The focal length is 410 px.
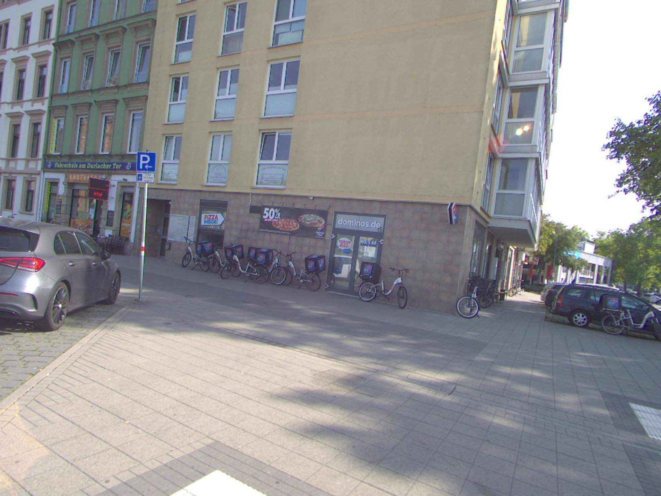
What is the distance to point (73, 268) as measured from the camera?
5.91m

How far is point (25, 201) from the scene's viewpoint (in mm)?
25074

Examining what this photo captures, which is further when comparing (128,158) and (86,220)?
(86,220)

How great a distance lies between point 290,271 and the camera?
14.8 meters

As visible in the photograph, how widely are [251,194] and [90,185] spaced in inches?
367

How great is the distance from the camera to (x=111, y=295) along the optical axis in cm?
793

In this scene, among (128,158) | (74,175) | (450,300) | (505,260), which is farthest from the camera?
(505,260)

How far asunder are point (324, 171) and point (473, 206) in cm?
523

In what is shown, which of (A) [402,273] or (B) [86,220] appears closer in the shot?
(A) [402,273]

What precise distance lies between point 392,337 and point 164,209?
53.4 feet

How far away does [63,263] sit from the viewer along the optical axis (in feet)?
18.1

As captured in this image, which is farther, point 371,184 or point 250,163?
point 250,163

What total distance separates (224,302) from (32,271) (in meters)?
5.27

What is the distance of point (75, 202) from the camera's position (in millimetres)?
23171

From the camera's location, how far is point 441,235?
12.9m

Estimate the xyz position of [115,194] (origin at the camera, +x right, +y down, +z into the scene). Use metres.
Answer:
(-11.15, -2.67, 20.70)

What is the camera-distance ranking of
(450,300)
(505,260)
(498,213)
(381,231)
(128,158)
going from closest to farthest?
1. (450,300)
2. (381,231)
3. (498,213)
4. (128,158)
5. (505,260)

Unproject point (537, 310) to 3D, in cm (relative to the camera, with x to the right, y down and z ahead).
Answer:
(968, 283, 1950)

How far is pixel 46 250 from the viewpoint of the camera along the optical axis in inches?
211

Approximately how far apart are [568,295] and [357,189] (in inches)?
341

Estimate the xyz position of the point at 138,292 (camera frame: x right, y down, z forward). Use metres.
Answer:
(-4.82, 1.06, 10.01)

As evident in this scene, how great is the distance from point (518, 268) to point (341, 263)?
26180mm

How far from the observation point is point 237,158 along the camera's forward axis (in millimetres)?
16774
